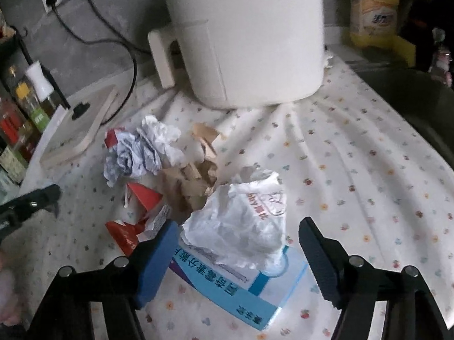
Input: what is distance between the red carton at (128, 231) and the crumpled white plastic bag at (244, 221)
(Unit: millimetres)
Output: 106
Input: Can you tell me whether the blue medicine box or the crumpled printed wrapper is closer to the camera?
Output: blue medicine box
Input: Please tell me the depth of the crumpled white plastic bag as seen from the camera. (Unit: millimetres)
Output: 151
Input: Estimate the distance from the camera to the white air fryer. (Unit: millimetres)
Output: 183
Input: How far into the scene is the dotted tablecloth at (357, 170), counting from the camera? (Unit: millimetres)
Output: 194
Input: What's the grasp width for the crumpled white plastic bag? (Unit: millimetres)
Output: 66
